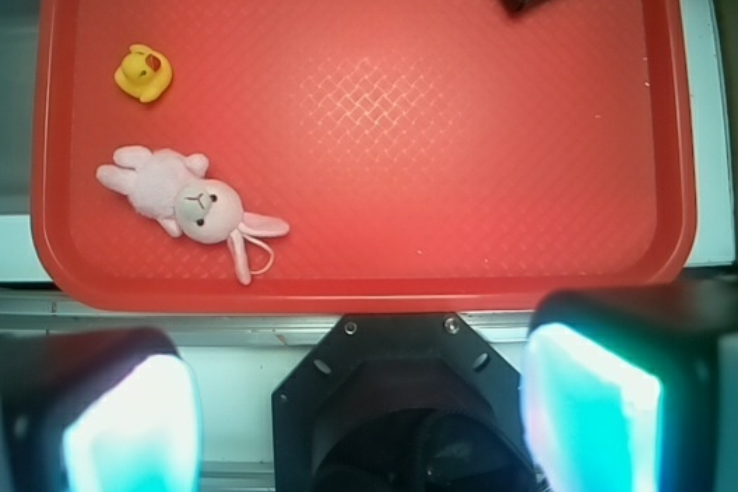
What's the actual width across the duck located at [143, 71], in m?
0.029 meters.
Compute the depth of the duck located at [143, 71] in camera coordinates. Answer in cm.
26.8 centimeters.
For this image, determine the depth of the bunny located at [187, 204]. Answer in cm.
25.1 centimeters.
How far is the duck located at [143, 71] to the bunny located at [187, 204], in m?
0.087 meters.
